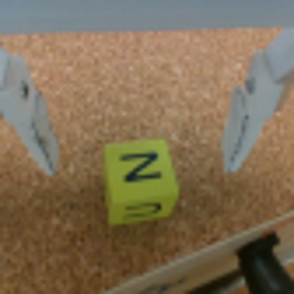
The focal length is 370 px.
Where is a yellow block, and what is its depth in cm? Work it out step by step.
Pixel: (138, 183)
Opposite edges: (106, 182), (176, 182)
Apparent size = 176 - 106 = 70 px
Real size ~ 3.4 cm
Depth = focal length * real size / apparent size = 370 * 3.4 / 70 = 18.0 cm
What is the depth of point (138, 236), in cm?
20.0
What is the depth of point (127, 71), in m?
0.255
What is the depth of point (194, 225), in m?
0.206
